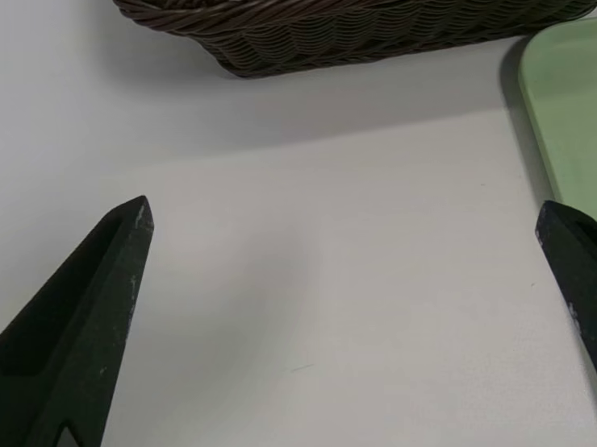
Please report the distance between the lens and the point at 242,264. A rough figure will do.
approx. 11 inches

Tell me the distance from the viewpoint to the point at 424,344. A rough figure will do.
approx. 11 inches

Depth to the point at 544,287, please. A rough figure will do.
approx. 11 inches

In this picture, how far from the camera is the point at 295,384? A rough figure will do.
approx. 11 inches

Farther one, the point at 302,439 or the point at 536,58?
the point at 536,58

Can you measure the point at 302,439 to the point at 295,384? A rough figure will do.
approx. 1 inch

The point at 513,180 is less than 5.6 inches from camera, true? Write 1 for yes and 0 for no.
0

